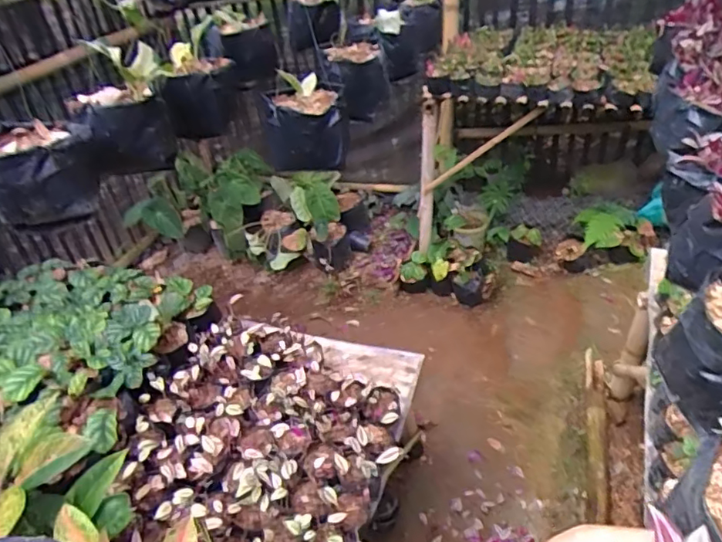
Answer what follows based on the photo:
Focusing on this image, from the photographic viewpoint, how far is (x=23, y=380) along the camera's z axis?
1714mm

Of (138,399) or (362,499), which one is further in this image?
(138,399)

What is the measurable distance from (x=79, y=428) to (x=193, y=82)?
1.090 metres

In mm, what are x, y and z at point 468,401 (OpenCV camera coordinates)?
(480, 578, 2351)

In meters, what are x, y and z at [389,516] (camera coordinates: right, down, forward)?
(0.105, 0.860, 1.899)

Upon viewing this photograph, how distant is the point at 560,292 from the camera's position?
2639mm

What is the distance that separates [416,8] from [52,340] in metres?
1.565

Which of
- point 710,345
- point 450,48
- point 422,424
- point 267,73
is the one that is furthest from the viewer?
point 450,48

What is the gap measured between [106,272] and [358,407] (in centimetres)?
116.6

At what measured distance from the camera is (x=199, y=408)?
1.697 m

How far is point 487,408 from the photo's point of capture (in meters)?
2.284

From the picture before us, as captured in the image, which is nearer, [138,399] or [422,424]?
[138,399]

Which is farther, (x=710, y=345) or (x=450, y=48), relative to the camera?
(x=450, y=48)

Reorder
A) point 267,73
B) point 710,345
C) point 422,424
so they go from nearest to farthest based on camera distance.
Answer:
point 710,345, point 267,73, point 422,424

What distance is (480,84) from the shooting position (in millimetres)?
2344

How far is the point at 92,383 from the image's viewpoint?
1.711m

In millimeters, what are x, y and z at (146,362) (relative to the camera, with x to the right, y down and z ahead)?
(-693, 295, 1775)

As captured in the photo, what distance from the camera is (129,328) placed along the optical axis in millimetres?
1851

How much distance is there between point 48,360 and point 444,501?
1495 mm

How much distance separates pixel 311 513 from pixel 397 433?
0.328 metres

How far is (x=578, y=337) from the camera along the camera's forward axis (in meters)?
2.402

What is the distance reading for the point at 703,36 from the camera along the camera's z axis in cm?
108.5

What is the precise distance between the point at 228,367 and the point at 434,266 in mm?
1467
